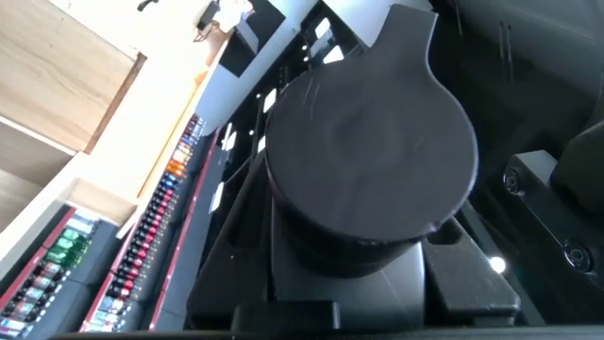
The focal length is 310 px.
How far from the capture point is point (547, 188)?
0.208m

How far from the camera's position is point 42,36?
23.07 inches

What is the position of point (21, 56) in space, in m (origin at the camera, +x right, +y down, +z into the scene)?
(-0.548, -0.225, 0.602)

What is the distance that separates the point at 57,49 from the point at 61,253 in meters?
1.854

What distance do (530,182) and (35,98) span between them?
0.866m

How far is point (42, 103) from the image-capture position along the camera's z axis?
659mm

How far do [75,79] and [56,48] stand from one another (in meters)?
0.063

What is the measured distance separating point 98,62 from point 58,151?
0.253 metres

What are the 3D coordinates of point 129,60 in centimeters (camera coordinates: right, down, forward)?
(-34.6, -22.3, 62.3)

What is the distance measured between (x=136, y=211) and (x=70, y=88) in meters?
0.349

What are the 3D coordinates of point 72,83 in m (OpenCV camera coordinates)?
(-0.477, -0.182, 0.641)

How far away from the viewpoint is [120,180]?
35.79 inches

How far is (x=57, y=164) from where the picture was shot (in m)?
0.737

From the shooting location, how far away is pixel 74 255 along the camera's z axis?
1976 mm

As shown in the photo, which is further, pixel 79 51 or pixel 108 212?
pixel 108 212

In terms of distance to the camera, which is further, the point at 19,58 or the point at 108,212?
the point at 108,212

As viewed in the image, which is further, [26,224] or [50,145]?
[50,145]

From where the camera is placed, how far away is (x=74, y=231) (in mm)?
2045

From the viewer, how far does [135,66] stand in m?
0.631

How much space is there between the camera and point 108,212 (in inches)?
33.90

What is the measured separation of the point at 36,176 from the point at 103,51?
0.387 m
